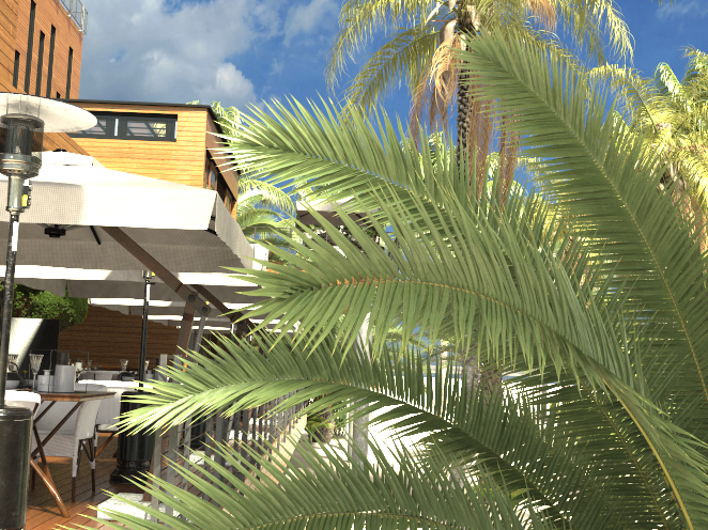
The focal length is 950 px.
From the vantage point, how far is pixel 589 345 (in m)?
2.70

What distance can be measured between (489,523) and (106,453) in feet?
25.1

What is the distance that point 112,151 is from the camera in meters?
22.4

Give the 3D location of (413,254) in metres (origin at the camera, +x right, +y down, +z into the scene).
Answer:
(0.14, -0.02, 2.22)

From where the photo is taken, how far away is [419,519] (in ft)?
9.28

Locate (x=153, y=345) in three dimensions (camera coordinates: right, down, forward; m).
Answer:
(-4.64, 1.87, 21.92)

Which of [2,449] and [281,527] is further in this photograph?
[2,449]

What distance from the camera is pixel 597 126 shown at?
403cm

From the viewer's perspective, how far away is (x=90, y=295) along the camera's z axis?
1069 centimetres

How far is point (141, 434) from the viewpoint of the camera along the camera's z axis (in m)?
7.54

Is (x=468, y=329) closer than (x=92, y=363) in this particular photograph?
Yes

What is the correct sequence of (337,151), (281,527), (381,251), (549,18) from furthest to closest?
1. (549,18)
2. (337,151)
3. (281,527)
4. (381,251)

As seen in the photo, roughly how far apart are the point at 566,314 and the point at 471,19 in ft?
59.4

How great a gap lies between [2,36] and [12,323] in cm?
311

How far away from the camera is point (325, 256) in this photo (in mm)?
2036

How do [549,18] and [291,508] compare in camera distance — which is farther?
[549,18]

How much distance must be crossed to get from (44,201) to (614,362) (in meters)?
3.31

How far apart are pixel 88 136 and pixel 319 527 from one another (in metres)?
21.2

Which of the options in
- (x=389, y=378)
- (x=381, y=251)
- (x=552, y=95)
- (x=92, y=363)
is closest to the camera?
(x=381, y=251)

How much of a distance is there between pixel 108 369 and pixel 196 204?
55.9ft

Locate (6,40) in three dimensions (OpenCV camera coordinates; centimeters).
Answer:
(-330, -214, 901)

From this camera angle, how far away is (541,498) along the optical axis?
3.62m

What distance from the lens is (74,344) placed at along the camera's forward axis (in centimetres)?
2188
